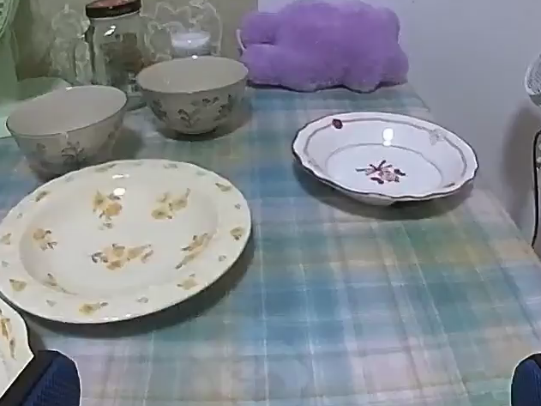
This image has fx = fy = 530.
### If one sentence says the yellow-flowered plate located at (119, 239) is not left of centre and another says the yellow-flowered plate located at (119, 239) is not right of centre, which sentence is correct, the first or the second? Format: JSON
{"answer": "the second"}

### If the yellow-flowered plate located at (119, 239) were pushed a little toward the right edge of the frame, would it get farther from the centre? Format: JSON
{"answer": "no"}

